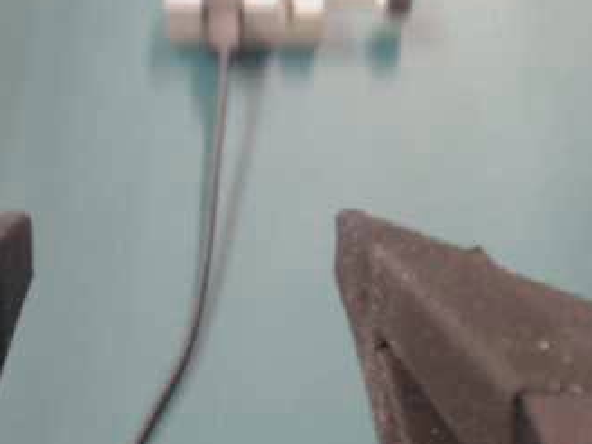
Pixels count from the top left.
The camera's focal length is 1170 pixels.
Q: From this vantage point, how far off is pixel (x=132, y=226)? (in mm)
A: The camera is 443 mm from pixel (x=132, y=226).
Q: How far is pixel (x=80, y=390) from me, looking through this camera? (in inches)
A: 15.5 in from the camera.
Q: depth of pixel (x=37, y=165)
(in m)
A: It's roughly 0.460 m from the lens.
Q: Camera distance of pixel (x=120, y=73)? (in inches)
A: It's 19.5 in away.
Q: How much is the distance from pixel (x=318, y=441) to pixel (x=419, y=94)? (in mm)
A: About 172 mm apart.
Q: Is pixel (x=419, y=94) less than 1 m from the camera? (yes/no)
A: Yes
